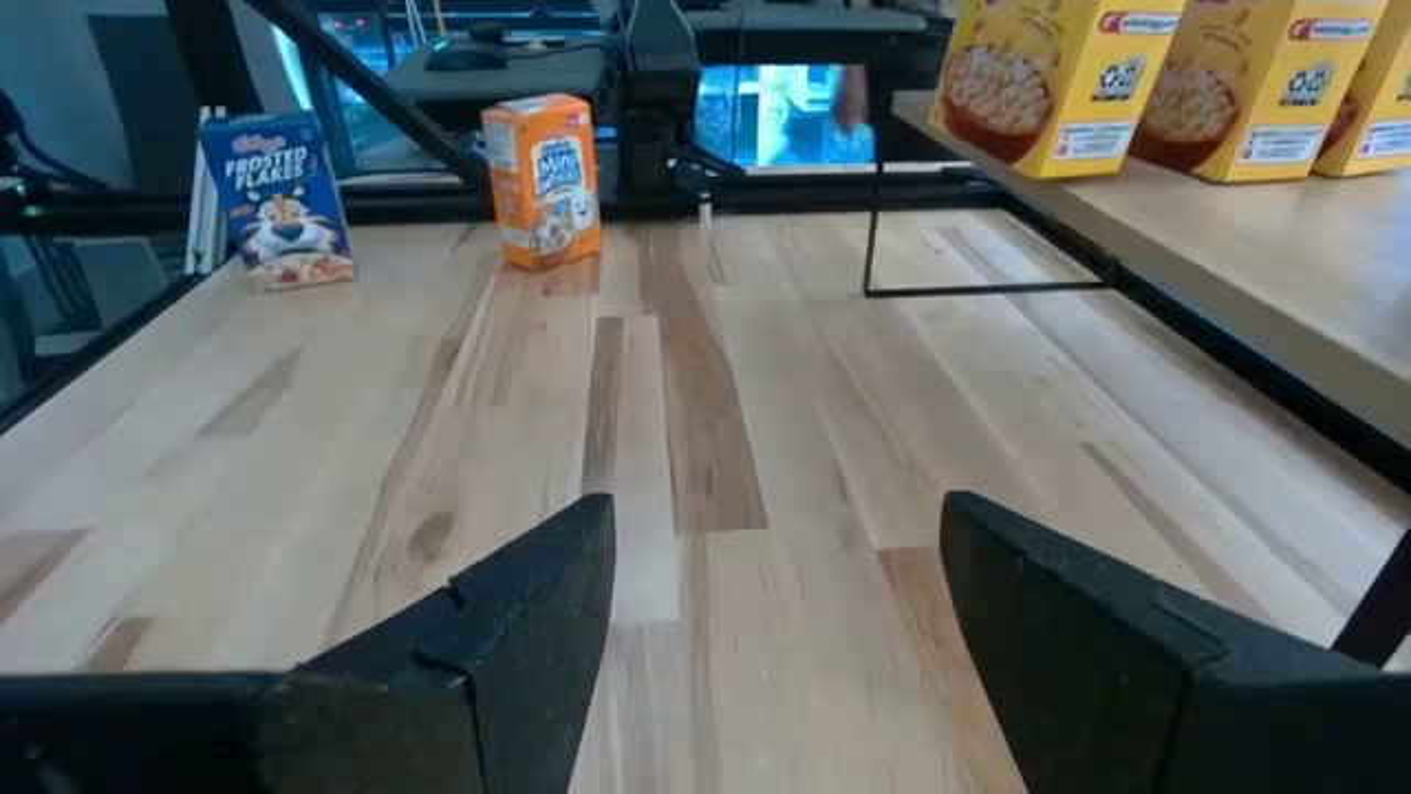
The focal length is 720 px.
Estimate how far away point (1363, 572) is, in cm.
30.8
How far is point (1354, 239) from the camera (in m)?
0.233
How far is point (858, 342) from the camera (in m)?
0.487
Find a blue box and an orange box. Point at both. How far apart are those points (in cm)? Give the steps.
Blue box: at (278, 199), depth ≈ 52.3 cm
Orange box: at (541, 179), depth ≈ 55.6 cm
Gap across the image ≈ 18.8 cm
Depth gap = 55.6 − 52.3 = 3.3 cm
Total distance = √(gap across the image² + depth gap²) = √(18.8² + 3.3²) = 19.1 cm
